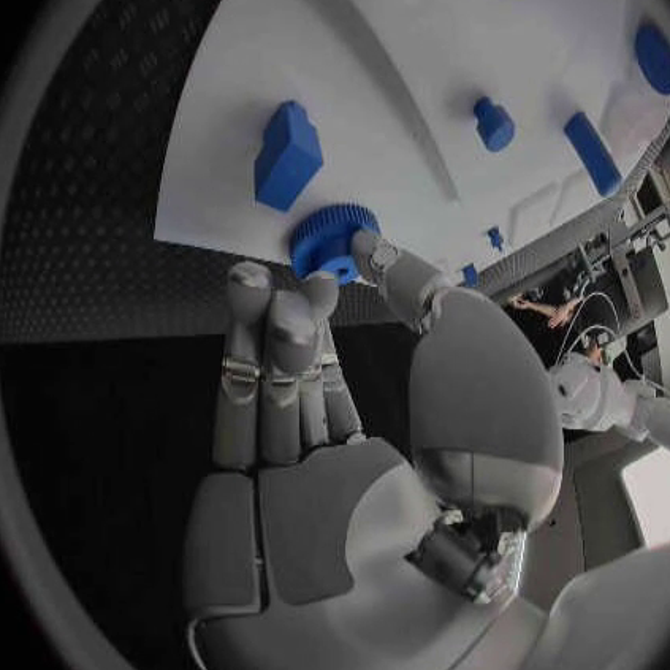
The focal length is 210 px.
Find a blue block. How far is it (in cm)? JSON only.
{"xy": [289, 159], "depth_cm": 5.0}
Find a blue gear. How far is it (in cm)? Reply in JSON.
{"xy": [320, 239], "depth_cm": 11.5}
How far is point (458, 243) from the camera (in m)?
0.21
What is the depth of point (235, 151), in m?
0.06
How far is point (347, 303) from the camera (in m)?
0.27
